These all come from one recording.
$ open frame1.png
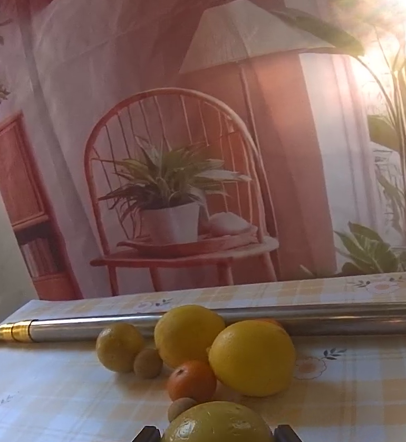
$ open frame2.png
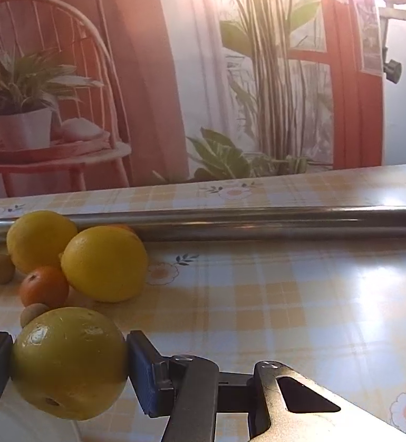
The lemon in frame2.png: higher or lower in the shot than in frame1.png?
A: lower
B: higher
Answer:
B
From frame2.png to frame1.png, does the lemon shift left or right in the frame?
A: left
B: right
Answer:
B
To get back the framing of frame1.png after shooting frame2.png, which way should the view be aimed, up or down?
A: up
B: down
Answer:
A
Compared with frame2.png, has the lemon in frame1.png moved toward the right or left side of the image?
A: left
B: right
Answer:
B
